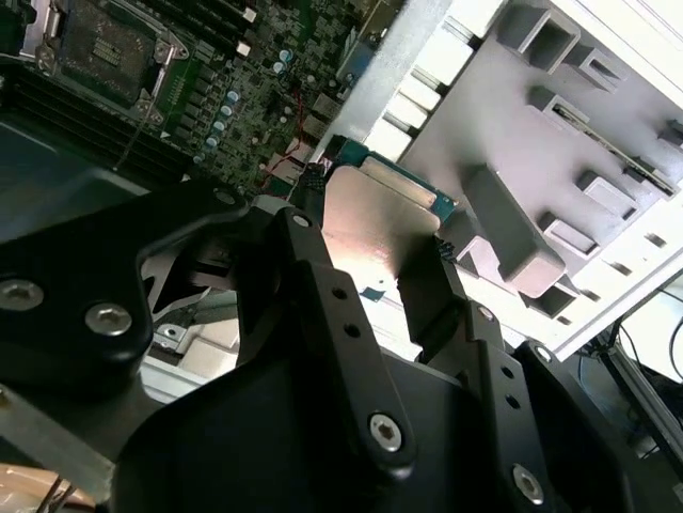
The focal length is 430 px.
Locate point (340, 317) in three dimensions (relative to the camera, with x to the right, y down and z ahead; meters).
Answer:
(0.000, 0.012, 0.080)

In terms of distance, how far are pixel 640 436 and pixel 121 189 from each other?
2.393 m

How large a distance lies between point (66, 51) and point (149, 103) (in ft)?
0.208

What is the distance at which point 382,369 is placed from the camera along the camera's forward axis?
0.074m

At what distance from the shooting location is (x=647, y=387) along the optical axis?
1.161m

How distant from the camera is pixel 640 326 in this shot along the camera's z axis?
137.8 centimetres

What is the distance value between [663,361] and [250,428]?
72.99 inches

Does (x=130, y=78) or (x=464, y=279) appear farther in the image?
(x=464, y=279)

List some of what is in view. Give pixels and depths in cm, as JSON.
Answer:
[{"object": "cpu", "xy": [376, 219], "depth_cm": 14.5}]

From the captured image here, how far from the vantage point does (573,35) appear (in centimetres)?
27.2

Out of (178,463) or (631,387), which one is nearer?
(178,463)

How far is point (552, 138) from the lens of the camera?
346 mm

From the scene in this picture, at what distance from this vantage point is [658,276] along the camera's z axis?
426mm

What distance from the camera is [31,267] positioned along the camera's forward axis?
65 millimetres

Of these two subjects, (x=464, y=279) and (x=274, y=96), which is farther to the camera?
(x=464, y=279)

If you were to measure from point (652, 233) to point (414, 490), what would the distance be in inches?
17.61

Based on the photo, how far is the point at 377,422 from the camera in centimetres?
6.4

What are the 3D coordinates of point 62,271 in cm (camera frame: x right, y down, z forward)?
(-4.4, 0.3, 6.7)
